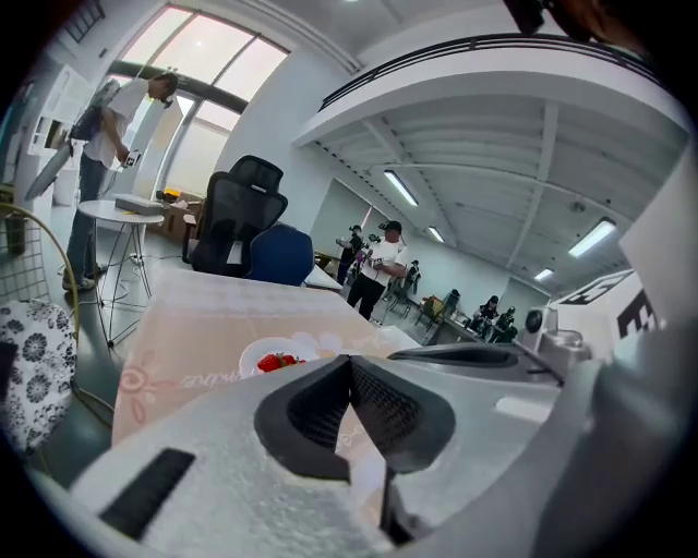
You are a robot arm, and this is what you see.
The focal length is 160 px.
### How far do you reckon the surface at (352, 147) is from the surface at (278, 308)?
roughly 349.0 cm

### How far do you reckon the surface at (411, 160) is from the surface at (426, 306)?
roughly 332.1 cm

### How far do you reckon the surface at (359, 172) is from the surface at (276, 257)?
roughly 377.6 cm

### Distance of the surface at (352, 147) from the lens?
roughly 274.4 cm

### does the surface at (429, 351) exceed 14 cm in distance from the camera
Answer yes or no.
no

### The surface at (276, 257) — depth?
roughly 103.1 cm

